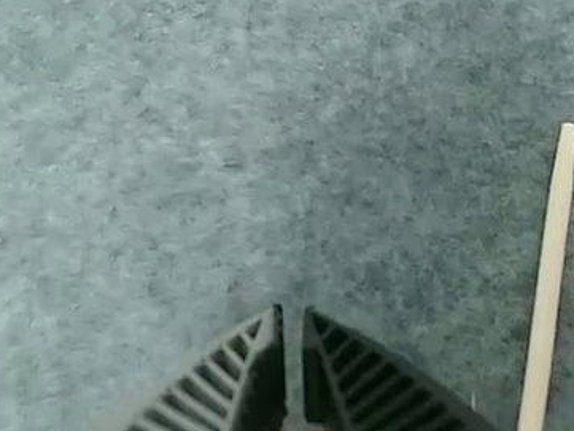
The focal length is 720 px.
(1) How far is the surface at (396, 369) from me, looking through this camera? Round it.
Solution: approximately 11 centimetres
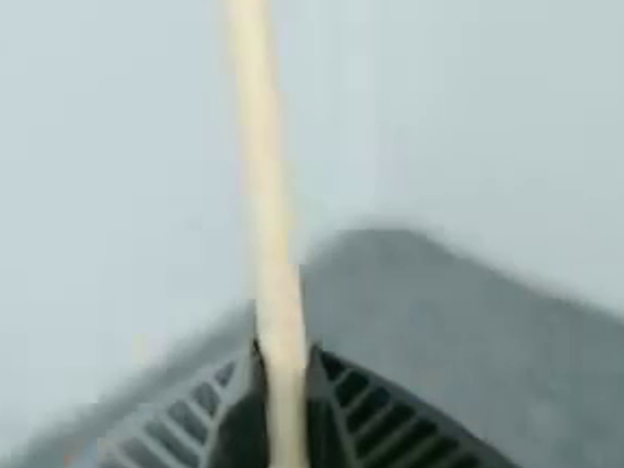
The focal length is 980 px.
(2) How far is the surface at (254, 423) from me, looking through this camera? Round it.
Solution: approximately 12 centimetres
